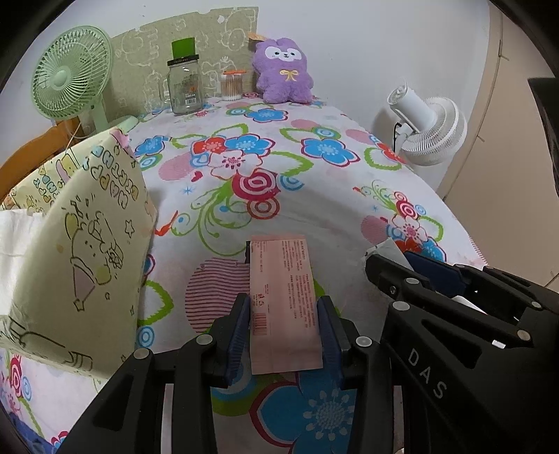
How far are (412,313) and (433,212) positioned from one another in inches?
7.92

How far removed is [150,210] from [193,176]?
0.077 m

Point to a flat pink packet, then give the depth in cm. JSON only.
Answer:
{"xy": [281, 279], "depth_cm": 12.8}

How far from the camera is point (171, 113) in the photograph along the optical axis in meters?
0.400

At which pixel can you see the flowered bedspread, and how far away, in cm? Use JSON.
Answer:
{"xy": [314, 181], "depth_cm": 22.1}

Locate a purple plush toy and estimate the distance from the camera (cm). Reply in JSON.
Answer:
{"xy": [283, 71], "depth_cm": 37.2}

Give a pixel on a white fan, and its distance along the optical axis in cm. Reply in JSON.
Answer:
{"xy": [430, 129], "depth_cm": 48.5}

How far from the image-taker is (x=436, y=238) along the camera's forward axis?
0.181 m

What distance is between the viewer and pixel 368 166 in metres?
0.252

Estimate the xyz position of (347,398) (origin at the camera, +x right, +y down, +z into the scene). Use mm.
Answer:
(39, 91, 99)

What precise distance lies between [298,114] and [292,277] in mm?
366

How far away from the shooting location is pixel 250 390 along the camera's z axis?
0.334ft

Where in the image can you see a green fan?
(70, 83)

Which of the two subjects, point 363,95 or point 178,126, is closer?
point 178,126

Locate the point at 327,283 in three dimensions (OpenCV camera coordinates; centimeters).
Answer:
(3.2, 2.8, 14.9)

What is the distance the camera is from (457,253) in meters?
0.170

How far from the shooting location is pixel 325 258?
0.161m

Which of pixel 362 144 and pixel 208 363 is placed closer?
pixel 208 363

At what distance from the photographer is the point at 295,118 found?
347 mm

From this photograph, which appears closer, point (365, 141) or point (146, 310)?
point (146, 310)

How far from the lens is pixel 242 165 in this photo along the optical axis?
0.777 feet

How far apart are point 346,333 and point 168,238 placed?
157 mm

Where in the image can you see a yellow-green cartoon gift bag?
(80, 251)
